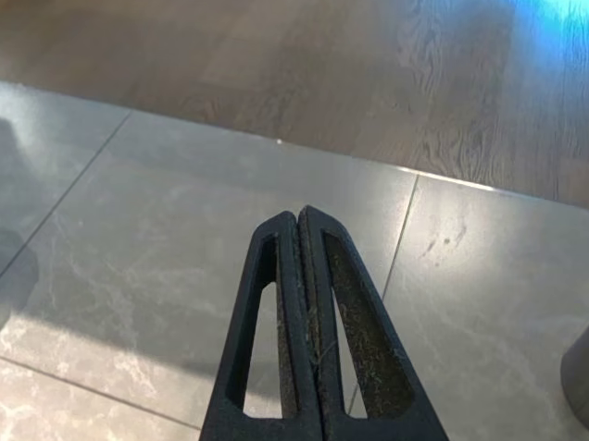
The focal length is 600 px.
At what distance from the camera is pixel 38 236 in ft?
3.157

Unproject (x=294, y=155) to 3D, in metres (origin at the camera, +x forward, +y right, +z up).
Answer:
(1.106, -0.005, 0.117)

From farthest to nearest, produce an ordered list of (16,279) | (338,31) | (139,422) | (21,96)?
(338,31)
(21,96)
(16,279)
(139,422)

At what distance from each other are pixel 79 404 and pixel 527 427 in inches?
23.42

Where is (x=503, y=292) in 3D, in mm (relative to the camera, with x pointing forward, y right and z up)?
(917, 313, -111)

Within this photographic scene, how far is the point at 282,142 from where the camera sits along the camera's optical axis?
1129mm

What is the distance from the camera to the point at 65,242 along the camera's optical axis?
3.132ft

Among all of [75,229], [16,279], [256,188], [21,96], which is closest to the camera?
[16,279]

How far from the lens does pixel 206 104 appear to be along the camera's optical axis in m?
1.201

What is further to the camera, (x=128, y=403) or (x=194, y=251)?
(x=194, y=251)

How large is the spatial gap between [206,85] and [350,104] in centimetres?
30.0

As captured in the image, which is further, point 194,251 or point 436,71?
point 436,71

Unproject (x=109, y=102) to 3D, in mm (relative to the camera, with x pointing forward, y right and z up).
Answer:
(1202, -382, 241)

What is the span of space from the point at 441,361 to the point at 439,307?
0.091 m

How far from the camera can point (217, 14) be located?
4.690 feet

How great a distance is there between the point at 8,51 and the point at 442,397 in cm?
118.2

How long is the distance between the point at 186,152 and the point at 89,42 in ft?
1.496

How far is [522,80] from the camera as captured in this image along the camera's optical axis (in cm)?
127.4

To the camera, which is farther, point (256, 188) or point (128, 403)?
point (256, 188)

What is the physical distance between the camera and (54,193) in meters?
1.028

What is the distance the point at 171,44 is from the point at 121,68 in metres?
0.133

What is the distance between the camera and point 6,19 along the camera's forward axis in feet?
4.646

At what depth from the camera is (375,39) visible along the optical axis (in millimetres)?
1365
